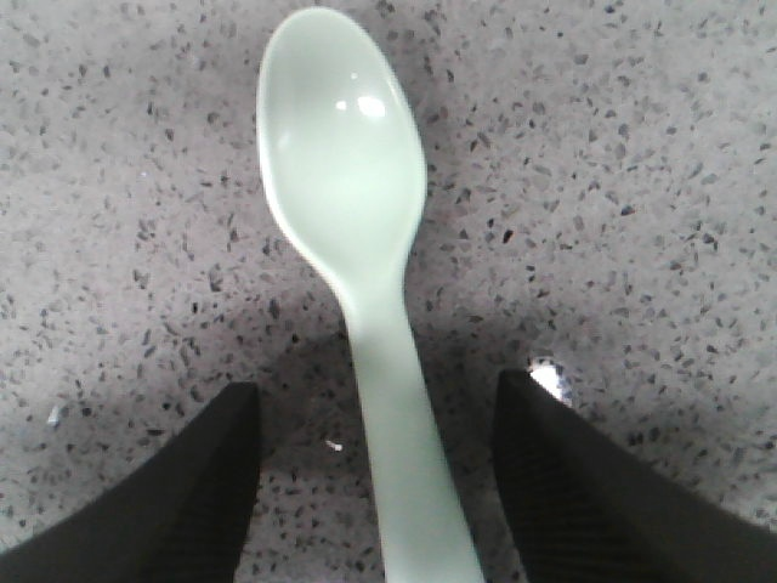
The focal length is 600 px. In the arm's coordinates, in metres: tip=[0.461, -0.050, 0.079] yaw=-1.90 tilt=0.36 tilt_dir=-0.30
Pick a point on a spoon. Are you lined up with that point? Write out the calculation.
Spoon: at (341, 154)
Going straight down, the gripper lands at: (377, 415)
Gap right in the picture: about -0.008 m
Gap up in the picture: about 0.050 m
Picture right, in the arm's axes = (cos(yaw), sin(yaw)) = (cos(-1.90), sin(-1.90)) = (-0.323, -0.946)
Picture up, in the arm's axes = (-sin(yaw), cos(yaw)) = (0.946, -0.323)
Move = gap right * picture right + gap up * picture up = -0.008 * (-0.323, -0.946) + 0.050 * (0.946, -0.323) = (0.050, -0.009) m
Goal = tip + move = (0.461, -0.050) + (0.050, -0.009) = (0.511, -0.059) m
Length of the move = sqrt(0.050^2 + (-0.009)^2) = 0.051 m
Lined up (within 0.02 m)? 0.051 >= 0.02, so no
